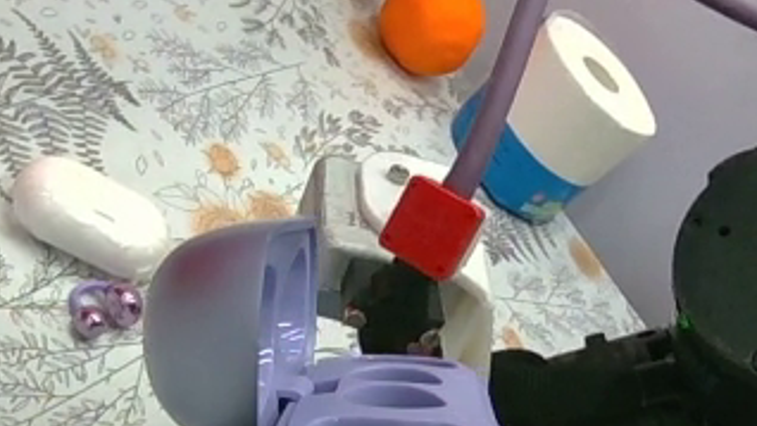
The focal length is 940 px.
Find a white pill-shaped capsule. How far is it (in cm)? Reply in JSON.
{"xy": [72, 208], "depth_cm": 37.3}
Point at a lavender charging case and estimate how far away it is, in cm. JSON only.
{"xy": [384, 417], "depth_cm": 10.9}
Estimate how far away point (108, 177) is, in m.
0.43
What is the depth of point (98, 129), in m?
0.44
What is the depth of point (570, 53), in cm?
64.7
